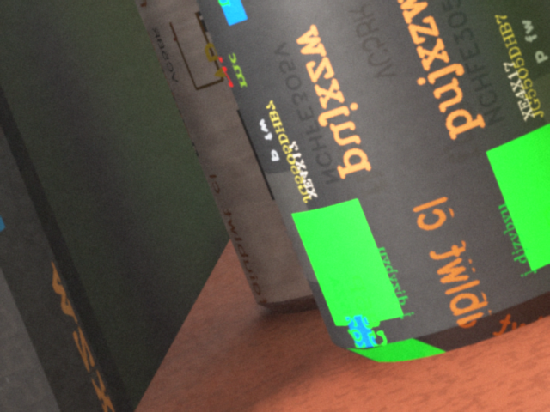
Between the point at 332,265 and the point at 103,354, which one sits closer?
the point at 332,265

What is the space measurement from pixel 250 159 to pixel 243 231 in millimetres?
23

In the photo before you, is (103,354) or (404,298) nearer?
(404,298)

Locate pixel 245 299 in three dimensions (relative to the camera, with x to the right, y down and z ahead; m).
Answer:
(-0.009, 0.028, 0.601)

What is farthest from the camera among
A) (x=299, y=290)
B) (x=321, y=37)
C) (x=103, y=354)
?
(x=299, y=290)

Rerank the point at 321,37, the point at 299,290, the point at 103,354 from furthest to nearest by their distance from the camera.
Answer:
the point at 299,290
the point at 103,354
the point at 321,37

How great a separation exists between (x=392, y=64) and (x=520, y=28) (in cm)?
2.8

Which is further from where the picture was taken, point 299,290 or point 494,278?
point 299,290

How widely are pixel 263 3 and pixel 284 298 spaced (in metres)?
0.139

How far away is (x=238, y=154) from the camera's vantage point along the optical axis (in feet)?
1.745

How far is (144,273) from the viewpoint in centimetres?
57.5

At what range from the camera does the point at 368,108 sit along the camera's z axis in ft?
1.357

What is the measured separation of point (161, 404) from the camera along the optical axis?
493mm

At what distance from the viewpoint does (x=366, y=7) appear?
1.343 feet

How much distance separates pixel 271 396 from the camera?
1.487 feet

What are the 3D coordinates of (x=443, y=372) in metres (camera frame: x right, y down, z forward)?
(0.034, 0.034, 0.410)

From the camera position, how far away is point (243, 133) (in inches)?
20.81

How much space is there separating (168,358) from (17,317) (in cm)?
15.0

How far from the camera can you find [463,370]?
406 mm

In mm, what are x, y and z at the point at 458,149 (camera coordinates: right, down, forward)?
(37, -11, 413)

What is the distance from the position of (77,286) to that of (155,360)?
5.6 cm

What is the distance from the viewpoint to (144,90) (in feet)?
2.275

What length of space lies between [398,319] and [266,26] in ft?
0.218
